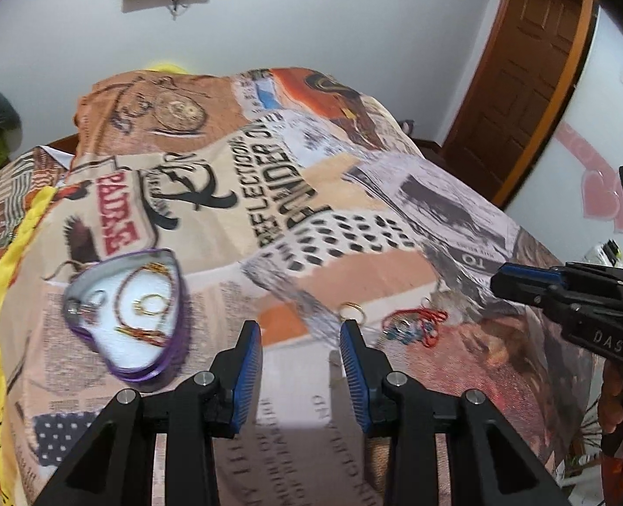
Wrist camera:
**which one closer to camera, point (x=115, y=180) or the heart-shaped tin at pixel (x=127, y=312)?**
It looks like the heart-shaped tin at pixel (x=127, y=312) is nearer.

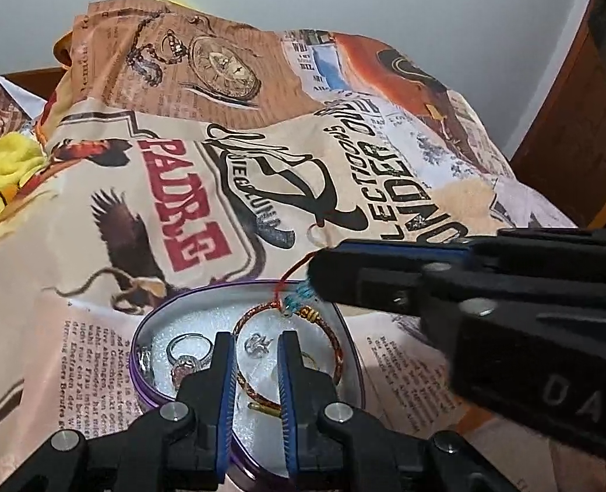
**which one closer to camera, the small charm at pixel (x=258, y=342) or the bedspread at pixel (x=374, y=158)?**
It looks like the small charm is nearer.

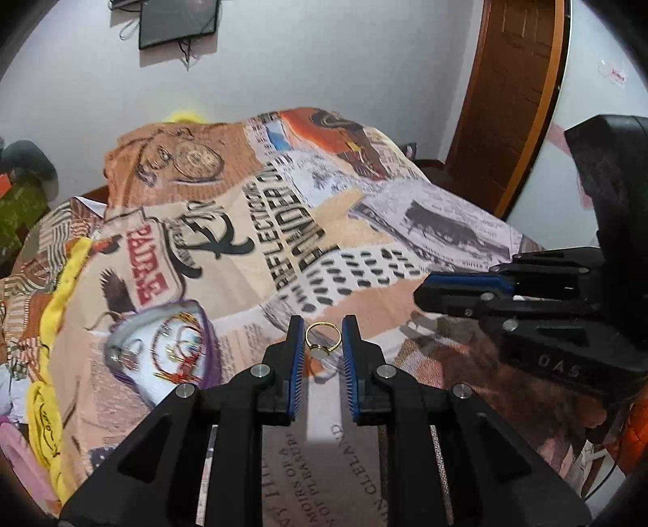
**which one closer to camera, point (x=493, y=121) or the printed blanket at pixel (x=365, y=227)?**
It looks like the printed blanket at pixel (x=365, y=227) is nearer.

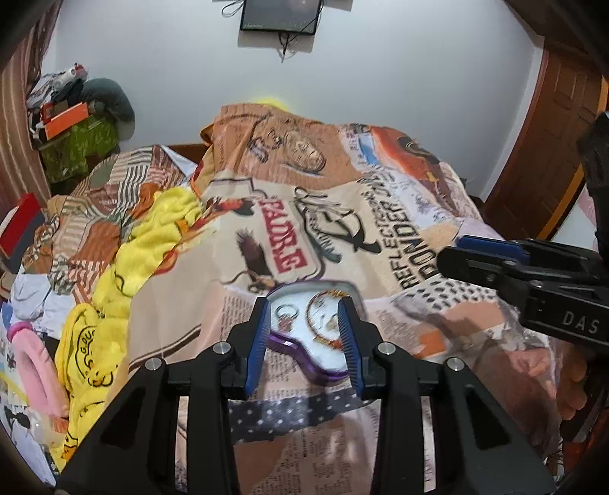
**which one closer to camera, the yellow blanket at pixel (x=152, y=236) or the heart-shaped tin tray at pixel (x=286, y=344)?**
It looks like the heart-shaped tin tray is nearer.

